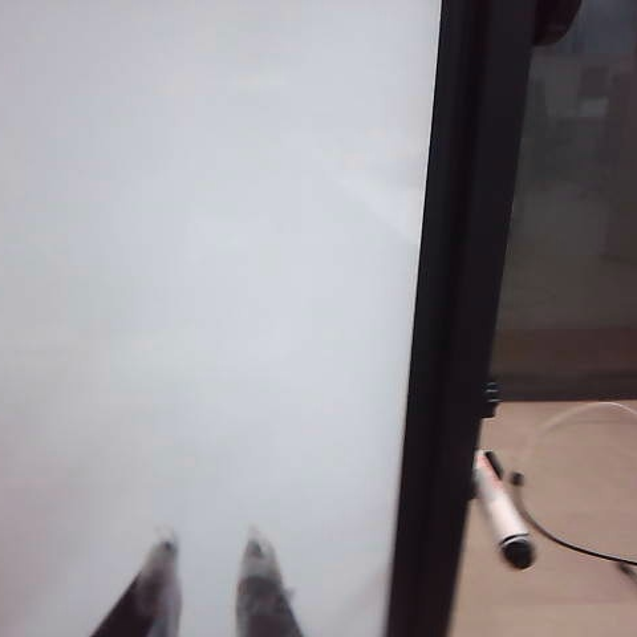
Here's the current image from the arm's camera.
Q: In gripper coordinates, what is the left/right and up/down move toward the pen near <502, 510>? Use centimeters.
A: Right: 13cm, down: 16cm
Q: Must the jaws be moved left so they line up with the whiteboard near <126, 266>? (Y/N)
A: Y
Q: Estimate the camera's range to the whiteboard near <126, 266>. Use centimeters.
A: Approx. 30cm
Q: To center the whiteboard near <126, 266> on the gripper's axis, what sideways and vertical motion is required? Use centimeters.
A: Left: 7cm, down: 5cm
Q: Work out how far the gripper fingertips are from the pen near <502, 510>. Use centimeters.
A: Approx. 26cm
